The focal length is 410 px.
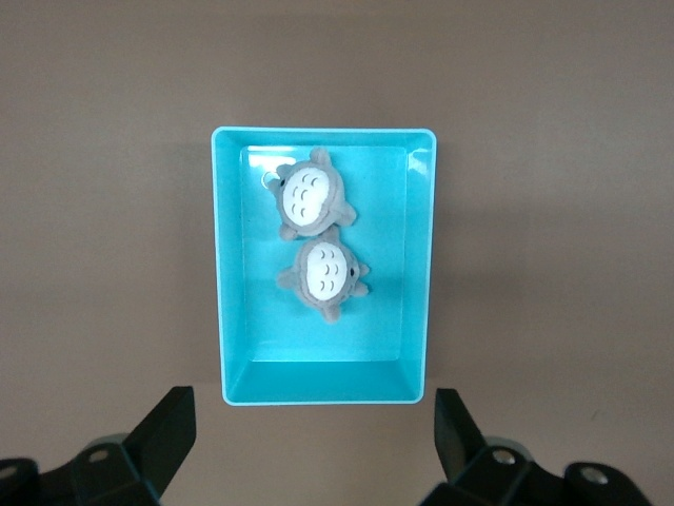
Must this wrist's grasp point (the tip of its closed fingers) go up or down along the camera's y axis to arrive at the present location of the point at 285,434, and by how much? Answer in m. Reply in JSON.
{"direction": "down", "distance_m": 0.201}

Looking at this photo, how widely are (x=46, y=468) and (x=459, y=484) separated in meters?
0.724

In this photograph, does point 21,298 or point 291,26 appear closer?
point 291,26

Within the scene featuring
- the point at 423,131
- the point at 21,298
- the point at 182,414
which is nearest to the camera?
the point at 182,414

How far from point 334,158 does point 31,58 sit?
1.288 ft

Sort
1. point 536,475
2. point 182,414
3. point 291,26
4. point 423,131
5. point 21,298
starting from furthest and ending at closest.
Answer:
point 21,298
point 291,26
point 423,131
point 182,414
point 536,475

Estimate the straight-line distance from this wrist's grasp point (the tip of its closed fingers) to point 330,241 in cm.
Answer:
35.7

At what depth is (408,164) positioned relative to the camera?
0.540 m

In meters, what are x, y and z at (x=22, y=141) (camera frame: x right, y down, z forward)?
(-0.405, -0.148, 0.516)

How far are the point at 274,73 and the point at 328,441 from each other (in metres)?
0.521

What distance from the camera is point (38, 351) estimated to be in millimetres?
564

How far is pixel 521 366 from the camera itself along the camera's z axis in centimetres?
60.1

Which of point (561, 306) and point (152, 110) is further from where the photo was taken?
point (561, 306)

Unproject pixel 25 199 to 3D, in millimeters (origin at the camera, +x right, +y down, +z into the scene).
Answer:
(-411, -75, 528)

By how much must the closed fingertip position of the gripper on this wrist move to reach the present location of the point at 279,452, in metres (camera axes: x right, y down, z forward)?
(-0.081, 0.230, 0.444)

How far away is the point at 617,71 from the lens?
534 mm

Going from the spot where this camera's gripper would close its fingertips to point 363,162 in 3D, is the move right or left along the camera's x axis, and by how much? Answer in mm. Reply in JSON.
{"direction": "right", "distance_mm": 41}

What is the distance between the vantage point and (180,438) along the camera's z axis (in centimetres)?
14.0

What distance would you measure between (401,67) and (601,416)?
593 mm

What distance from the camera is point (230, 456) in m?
0.606

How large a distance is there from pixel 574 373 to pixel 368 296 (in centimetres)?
33.5

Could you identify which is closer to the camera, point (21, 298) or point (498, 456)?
point (498, 456)

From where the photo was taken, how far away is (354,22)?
510mm

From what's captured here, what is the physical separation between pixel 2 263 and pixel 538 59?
0.758 meters

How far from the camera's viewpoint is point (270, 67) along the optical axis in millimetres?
515

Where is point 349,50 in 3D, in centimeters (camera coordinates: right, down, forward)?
(1.1, -26.3, 51.5)

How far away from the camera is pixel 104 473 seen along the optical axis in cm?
10.0
